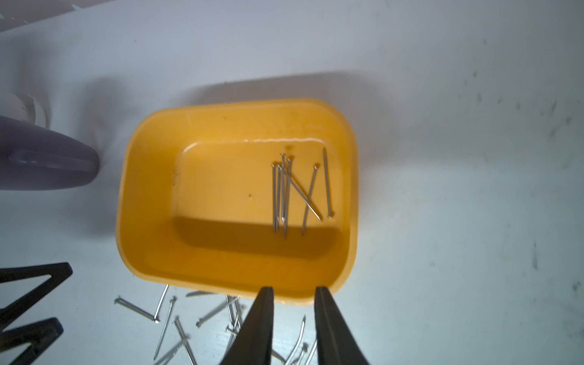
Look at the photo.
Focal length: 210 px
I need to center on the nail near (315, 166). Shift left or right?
Right

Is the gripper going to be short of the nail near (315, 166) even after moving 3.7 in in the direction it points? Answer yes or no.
Yes

